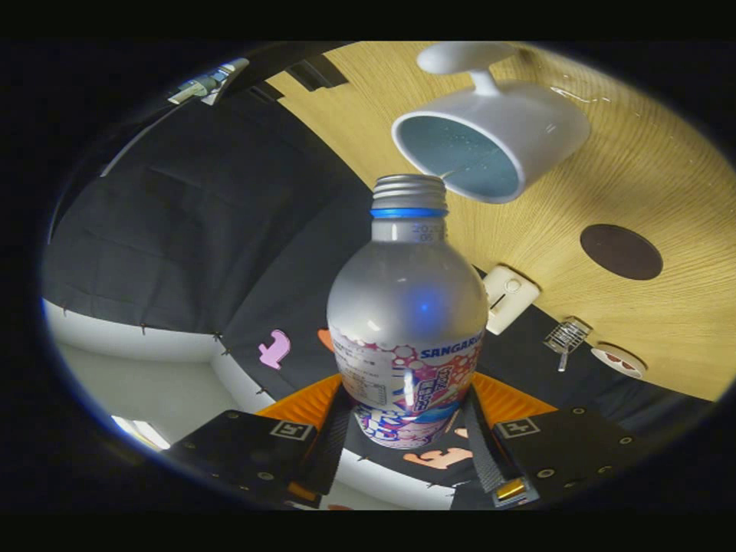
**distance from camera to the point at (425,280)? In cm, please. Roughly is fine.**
7 centimeters

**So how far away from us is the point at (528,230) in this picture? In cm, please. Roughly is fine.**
22 centimeters

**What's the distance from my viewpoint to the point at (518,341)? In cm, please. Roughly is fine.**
60 centimeters

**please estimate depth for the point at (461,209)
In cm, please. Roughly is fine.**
32 centimeters

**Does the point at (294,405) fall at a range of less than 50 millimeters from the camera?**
no

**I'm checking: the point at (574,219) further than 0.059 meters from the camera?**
yes

